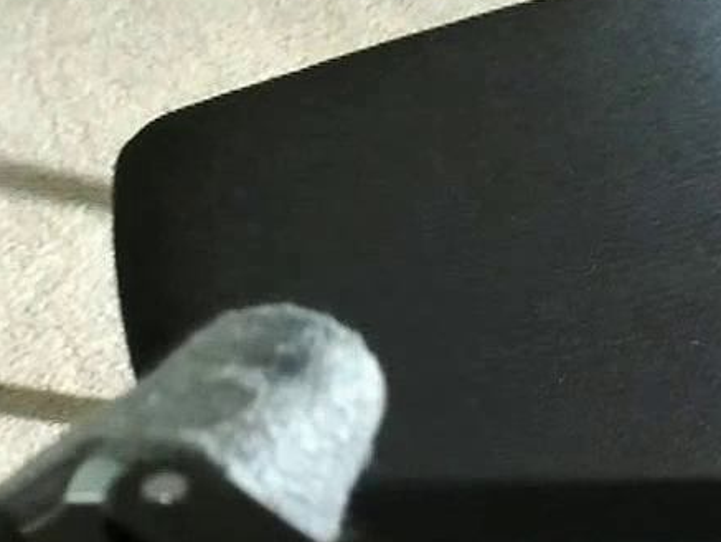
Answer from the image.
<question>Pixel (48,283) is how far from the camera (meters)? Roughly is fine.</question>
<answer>~1.35 meters</answer>
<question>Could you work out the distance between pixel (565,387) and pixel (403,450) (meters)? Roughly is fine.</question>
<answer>~0.09 meters</answer>
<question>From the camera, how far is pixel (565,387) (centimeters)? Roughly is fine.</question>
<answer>~64 centimeters</answer>
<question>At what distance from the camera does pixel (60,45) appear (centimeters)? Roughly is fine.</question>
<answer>~161 centimeters</answer>
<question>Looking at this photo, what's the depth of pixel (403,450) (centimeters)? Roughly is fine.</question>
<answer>~64 centimeters</answer>
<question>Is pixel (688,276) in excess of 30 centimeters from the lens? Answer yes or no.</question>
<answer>yes</answer>
